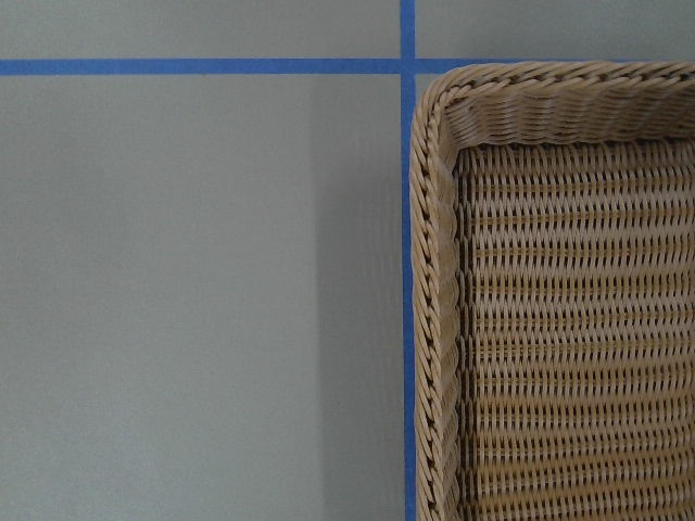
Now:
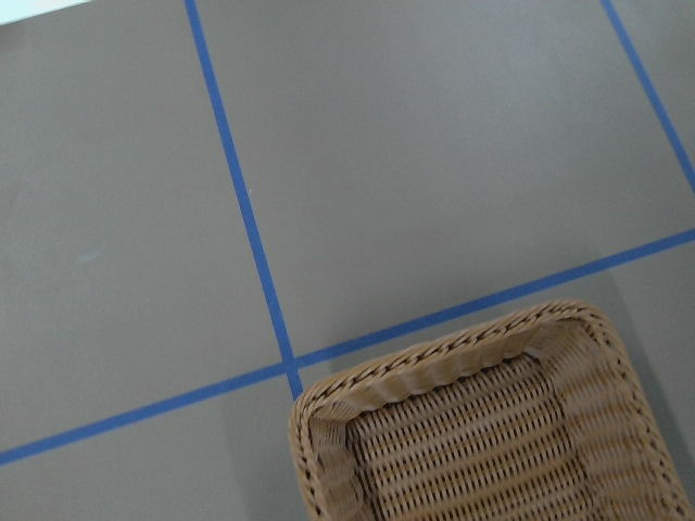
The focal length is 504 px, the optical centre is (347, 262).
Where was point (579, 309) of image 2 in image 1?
out of view
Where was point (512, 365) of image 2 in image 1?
[674, 146]
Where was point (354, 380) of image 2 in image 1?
[511, 80]
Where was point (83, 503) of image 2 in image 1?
[124, 150]
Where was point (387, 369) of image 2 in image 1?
[556, 79]
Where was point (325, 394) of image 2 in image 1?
[471, 85]
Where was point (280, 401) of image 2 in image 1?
[385, 105]
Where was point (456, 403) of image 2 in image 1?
[595, 168]
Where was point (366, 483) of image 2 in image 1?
[463, 223]
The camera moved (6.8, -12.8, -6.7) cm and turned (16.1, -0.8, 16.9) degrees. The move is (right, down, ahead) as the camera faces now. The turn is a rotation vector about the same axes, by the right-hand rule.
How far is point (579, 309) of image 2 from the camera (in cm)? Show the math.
Same point in image 1: out of view, so can't triangulate
Depth by eye ≈ 37.0 cm
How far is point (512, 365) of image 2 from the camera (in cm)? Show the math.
Same point in image 1: (674, 146)
Lens distortion: small
With the camera's turn undone = (674, 146) rotated by (-16.1, 0.8, -16.9) degrees = (642, 200)
Parallax in y = 200 - 365 = -165 px
Pixels from centre = 200 - 262 = -62 px
Depth = (focal length · move down - pixels from centre · move ahead) / parallax = (504 · (-12.8) - (-62) · (-6.7)) / (-165) = (-6451.2 - 415.4) / (-165) = -6866.6 / (-165) = 41.6 cm
